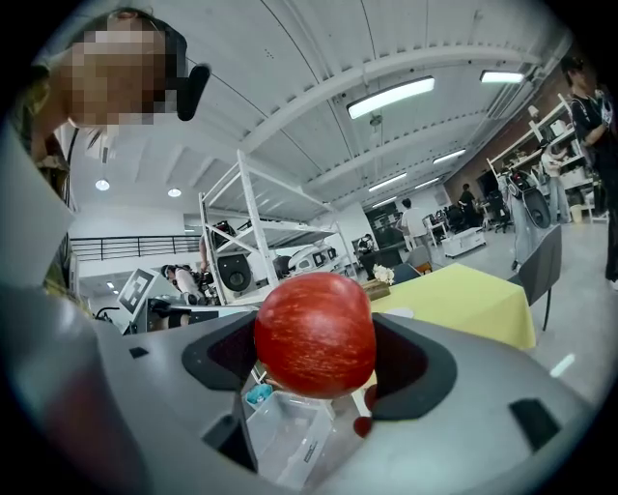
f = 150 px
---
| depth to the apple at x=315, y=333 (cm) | 5.8 |
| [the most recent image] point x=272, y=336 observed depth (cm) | 6.3 |
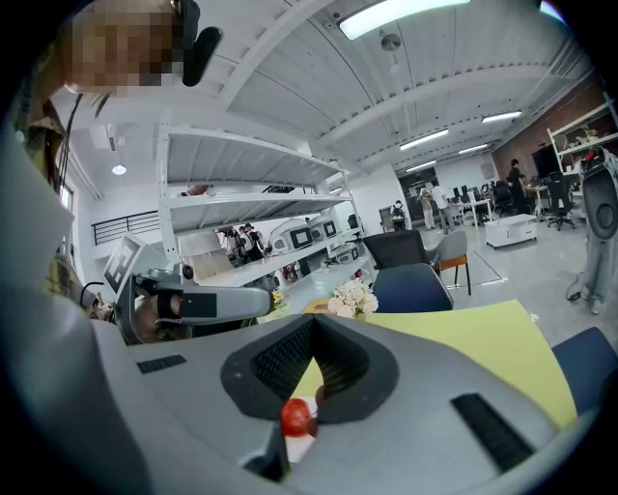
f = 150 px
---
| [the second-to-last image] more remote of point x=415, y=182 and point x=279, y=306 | point x=415, y=182 |
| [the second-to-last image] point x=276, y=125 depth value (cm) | 142.6 |
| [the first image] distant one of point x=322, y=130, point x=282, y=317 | point x=322, y=130 |
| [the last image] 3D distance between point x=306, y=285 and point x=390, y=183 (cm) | 468.8 |
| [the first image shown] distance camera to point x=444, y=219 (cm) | 390.5 |
